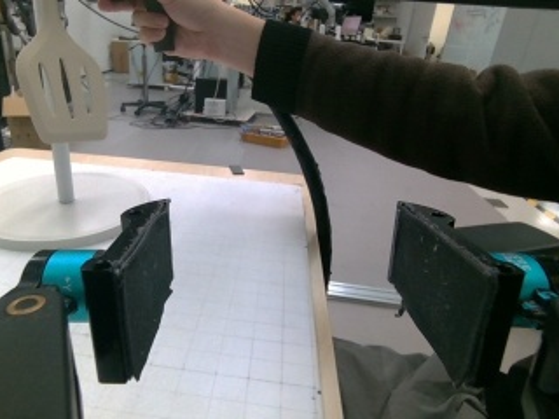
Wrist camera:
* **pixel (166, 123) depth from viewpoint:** 3.435 m
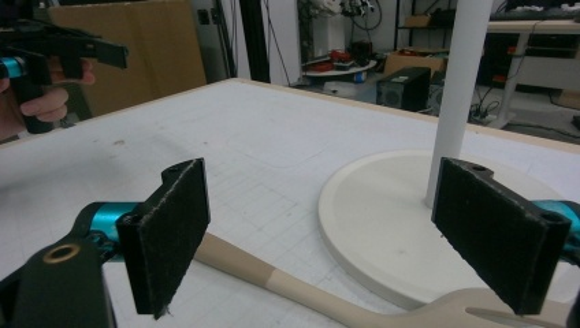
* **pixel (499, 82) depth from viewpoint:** 2.536 m
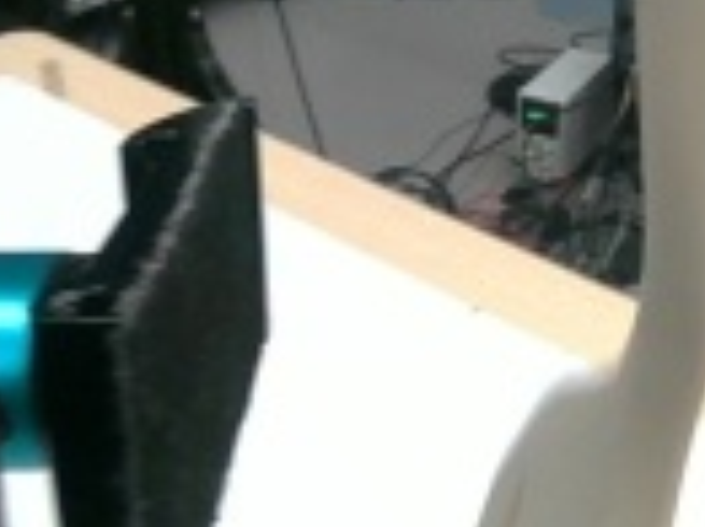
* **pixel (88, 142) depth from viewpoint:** 0.672 m
